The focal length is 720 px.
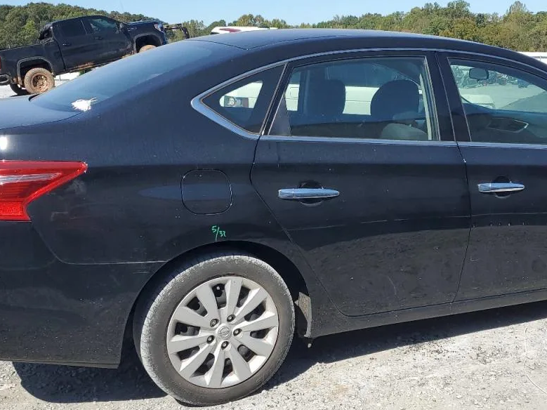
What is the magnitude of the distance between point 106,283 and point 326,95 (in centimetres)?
137

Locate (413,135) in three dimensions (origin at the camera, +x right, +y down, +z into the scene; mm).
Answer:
(710, -351, 3638)

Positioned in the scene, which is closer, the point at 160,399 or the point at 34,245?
the point at 34,245

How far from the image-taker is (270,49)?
3.51m

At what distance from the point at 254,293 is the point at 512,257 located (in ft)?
4.85

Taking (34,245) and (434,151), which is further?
(434,151)

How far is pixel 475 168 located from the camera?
367 centimetres

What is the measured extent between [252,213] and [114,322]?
752mm

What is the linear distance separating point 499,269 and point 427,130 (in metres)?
0.87

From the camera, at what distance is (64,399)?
11.6 ft

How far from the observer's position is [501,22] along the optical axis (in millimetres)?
58374

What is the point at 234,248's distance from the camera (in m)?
3.29

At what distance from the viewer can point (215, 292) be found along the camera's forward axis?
3.25m

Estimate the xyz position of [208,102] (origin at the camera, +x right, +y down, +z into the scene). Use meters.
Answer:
(-0.29, -0.46, 3.29)

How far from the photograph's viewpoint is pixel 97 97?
3.41 metres

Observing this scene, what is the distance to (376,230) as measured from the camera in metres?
3.48

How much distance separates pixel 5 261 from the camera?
2.96 metres

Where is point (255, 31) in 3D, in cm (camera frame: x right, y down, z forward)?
(-10, -98, 414)

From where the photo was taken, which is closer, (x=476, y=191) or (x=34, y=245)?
(x=34, y=245)

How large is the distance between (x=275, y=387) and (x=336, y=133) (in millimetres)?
1292

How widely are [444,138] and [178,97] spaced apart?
1.37 meters
